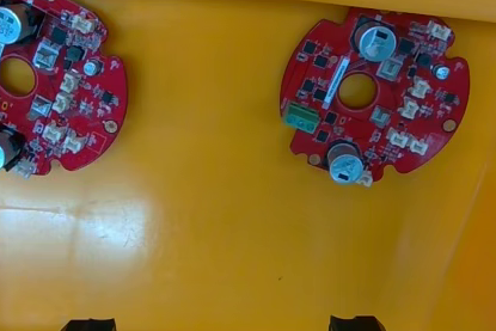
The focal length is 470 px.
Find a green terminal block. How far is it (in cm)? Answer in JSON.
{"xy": [304, 118], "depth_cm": 22.5}
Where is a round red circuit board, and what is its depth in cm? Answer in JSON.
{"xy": [417, 100], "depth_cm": 23.0}
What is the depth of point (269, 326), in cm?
30.4
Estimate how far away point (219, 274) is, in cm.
28.4
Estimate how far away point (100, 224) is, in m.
0.265
